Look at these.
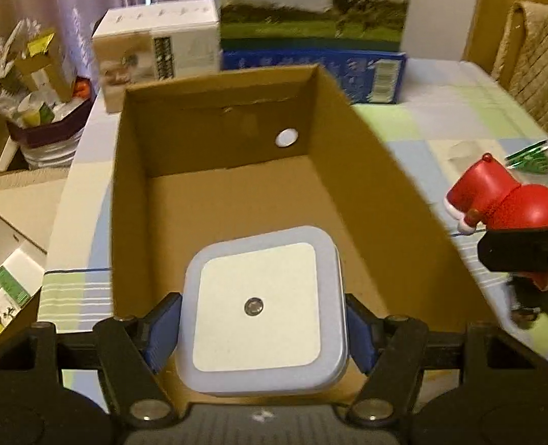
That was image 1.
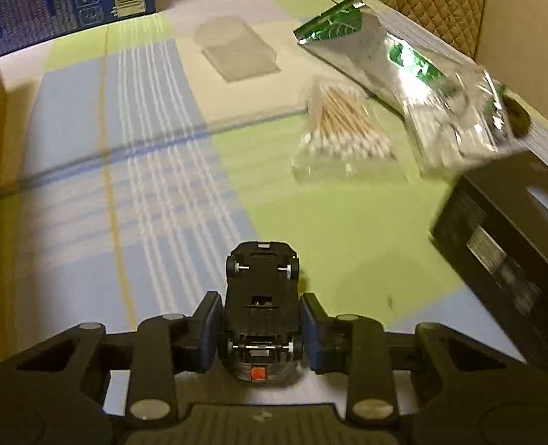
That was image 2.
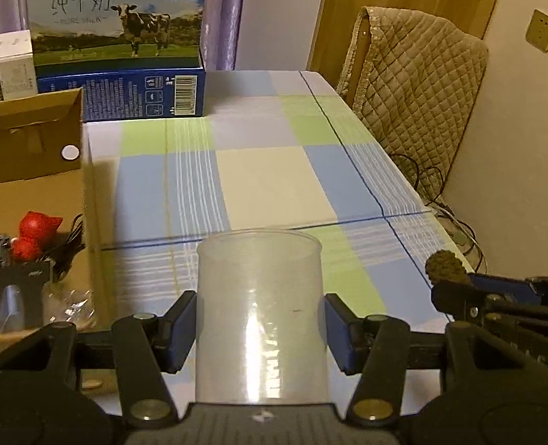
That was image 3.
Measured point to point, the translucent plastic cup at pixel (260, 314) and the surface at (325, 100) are 69 cm apart.
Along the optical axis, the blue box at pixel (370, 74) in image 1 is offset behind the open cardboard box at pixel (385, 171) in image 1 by 23 cm.
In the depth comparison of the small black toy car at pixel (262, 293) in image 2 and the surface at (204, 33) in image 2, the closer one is the small black toy car at pixel (262, 293) in image 2.
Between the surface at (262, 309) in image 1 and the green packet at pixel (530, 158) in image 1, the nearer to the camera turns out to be the surface at (262, 309) in image 1.
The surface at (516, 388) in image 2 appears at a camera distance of 6 cm.
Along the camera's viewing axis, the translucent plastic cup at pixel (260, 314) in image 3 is 12 cm out.
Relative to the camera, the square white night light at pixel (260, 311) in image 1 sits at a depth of 13 cm.
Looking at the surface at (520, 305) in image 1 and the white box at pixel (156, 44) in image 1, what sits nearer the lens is the surface at (520, 305) in image 1.
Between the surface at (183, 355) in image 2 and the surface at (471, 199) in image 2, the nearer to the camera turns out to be the surface at (183, 355) in image 2.
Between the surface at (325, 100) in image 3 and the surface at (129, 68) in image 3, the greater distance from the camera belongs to the surface at (325, 100) in image 3.
